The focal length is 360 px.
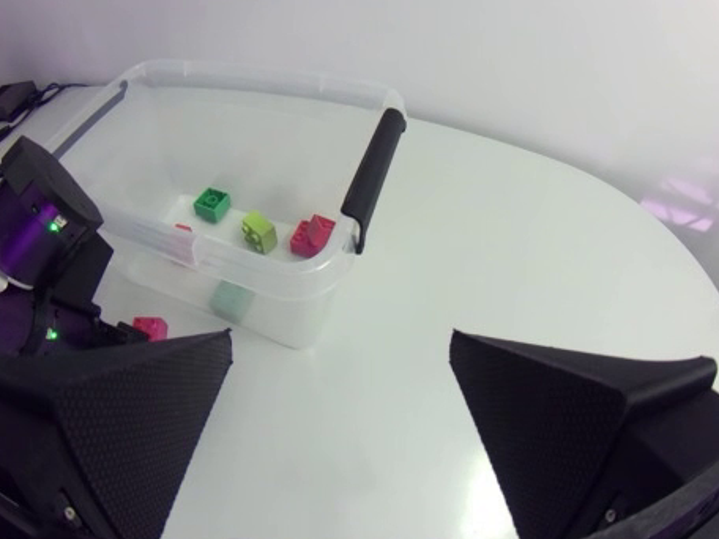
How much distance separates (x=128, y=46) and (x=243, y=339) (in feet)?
2.10

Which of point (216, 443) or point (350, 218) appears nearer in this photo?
point (350, 218)

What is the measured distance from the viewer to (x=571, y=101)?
1.449 feet

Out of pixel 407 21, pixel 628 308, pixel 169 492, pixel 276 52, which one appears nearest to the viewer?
pixel 169 492

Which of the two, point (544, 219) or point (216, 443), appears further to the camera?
point (544, 219)

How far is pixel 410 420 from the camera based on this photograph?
0.29 meters

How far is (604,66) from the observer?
373mm

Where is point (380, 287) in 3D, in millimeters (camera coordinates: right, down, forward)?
(22, 18, 363)

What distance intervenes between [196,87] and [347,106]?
14.7 centimetres

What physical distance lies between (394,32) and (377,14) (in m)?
0.04

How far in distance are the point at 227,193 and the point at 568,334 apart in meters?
0.41

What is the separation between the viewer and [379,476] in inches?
10.45

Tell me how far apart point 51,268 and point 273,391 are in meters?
0.21

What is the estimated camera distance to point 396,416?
11.62 inches

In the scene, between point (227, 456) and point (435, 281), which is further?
point (435, 281)

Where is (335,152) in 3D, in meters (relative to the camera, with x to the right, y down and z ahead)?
(-0.021, -0.101, 0.296)

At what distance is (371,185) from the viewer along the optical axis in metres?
0.20

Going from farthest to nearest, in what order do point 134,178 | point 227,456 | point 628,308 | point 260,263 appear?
point 628,308, point 134,178, point 227,456, point 260,263

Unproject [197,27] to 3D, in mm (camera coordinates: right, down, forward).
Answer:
(-274, -411, 464)

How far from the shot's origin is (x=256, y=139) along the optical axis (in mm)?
303

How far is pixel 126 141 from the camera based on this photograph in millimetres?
302

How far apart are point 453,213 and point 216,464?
0.37m

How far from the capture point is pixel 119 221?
0.18m
